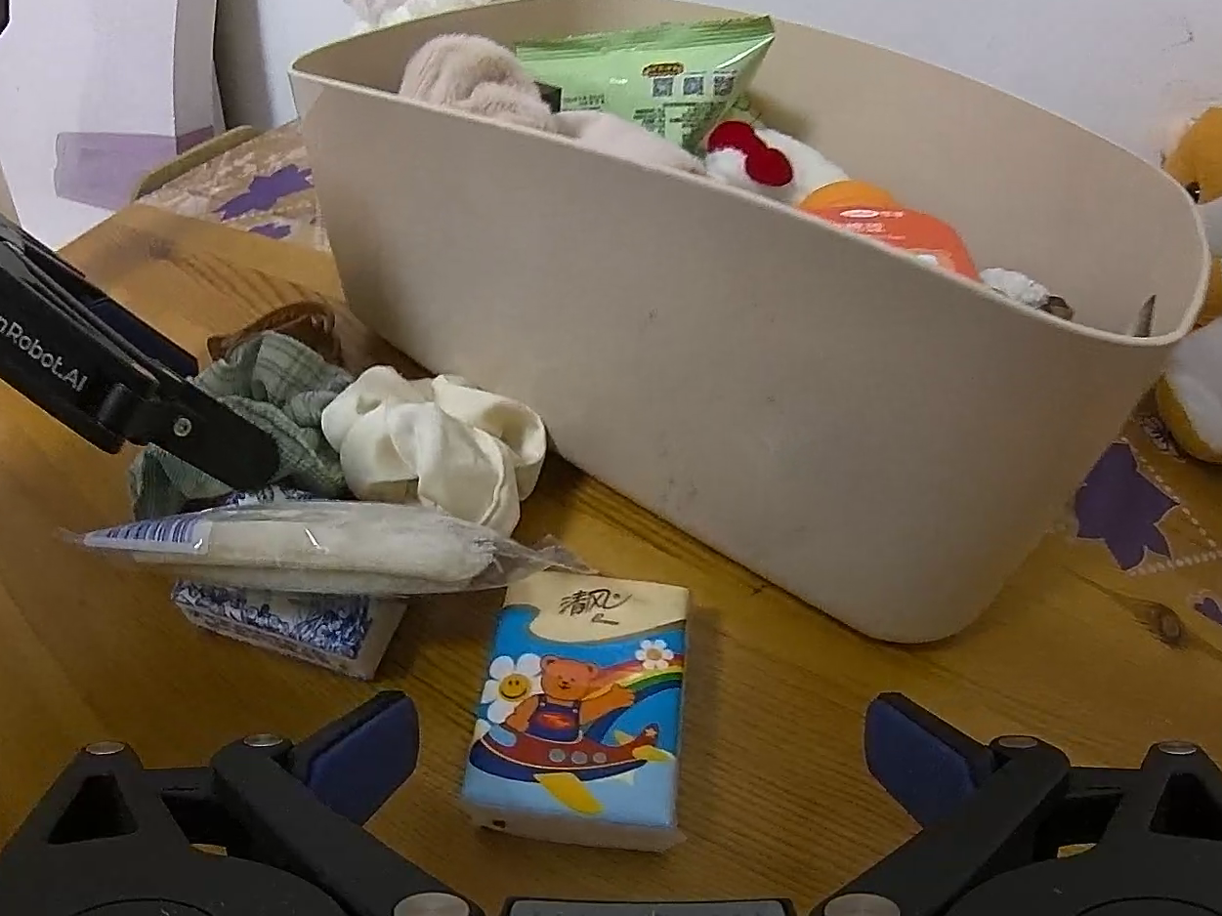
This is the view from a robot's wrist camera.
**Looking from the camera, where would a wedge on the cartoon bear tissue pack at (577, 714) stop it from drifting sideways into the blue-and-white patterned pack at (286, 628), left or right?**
left

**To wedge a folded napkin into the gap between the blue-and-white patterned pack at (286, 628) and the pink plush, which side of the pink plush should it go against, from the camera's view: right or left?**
left

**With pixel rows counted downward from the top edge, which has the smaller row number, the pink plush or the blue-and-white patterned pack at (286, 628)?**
the pink plush

